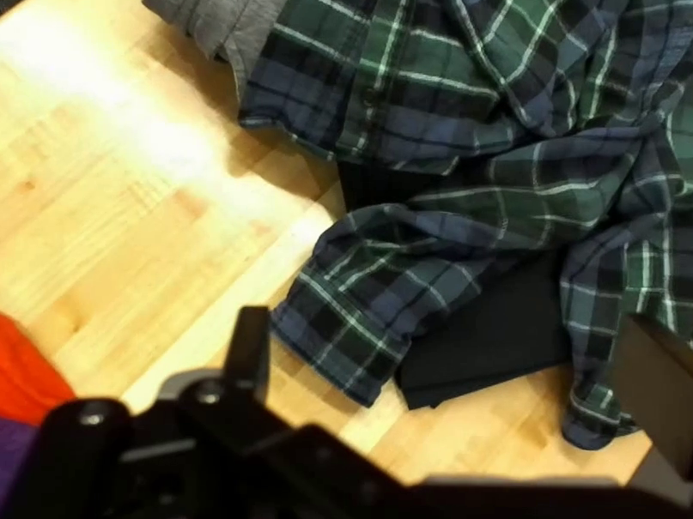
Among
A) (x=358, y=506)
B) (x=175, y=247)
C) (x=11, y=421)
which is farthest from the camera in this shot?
(x=175, y=247)

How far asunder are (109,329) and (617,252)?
0.37m

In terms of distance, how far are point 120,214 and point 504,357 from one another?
296 millimetres

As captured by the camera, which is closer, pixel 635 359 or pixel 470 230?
pixel 635 359

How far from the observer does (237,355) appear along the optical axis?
0.418ft

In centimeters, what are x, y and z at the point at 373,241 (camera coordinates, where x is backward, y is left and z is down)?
(-43.6, -1.9, -1.2)

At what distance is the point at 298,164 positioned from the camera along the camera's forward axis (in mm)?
480

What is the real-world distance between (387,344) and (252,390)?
0.31 meters

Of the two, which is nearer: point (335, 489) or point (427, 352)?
point (335, 489)

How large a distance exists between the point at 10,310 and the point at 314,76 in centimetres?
25.5

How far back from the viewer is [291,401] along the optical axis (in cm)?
44.9

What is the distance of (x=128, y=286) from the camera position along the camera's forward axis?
436 millimetres

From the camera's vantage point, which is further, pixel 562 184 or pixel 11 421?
pixel 562 184

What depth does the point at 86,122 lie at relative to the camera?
451mm

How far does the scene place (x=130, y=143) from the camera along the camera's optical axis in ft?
1.49

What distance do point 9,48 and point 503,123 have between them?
1.174 ft

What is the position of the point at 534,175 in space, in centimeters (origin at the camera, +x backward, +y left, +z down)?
(-44.9, -13.2, -5.9)

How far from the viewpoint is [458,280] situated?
0.44 m

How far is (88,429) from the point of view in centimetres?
9.9

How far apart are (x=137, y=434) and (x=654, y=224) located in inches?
18.00

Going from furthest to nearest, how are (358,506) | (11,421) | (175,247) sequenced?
(175,247) → (11,421) → (358,506)

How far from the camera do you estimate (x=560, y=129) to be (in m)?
0.48

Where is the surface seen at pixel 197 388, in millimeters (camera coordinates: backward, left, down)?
(-112, 27, 23)
